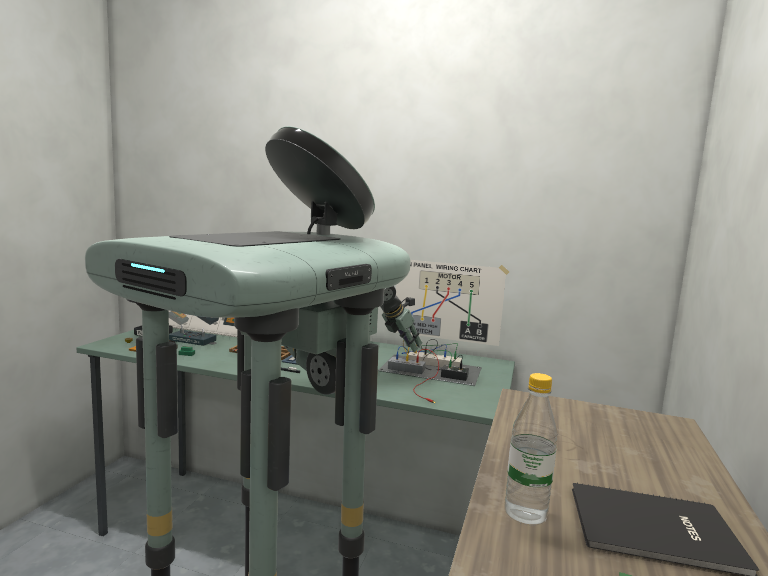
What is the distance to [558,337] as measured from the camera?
6.214ft

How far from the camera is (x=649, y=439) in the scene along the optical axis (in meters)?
1.044

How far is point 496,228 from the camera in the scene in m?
1.898

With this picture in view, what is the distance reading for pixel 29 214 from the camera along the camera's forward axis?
1.994 metres

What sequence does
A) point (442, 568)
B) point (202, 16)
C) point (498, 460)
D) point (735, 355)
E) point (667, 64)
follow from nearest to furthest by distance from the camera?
point (498, 460)
point (735, 355)
point (667, 64)
point (442, 568)
point (202, 16)

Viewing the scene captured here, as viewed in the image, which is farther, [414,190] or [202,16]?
[202,16]

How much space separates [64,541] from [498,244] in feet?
6.575

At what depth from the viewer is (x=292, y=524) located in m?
2.145

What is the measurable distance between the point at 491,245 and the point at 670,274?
610mm

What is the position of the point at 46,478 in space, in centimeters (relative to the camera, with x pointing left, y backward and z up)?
(143.8, -218.8, -81.2)

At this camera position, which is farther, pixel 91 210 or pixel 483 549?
pixel 91 210

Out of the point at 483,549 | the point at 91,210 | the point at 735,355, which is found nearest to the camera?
the point at 483,549

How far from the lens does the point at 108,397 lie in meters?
2.470

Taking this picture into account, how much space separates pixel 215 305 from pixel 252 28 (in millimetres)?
1776

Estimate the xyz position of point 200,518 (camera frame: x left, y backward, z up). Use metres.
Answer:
(0.769, -2.151, -0.966)

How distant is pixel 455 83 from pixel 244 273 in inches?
57.94

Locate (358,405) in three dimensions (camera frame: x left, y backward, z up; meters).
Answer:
(0.048, -0.969, -0.222)

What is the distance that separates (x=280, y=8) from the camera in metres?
2.009

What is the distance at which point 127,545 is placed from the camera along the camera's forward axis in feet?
6.457

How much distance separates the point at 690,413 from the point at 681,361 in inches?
7.99

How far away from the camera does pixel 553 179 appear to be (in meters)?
1.815

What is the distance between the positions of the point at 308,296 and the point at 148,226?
1.907 metres

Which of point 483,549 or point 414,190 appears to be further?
point 414,190
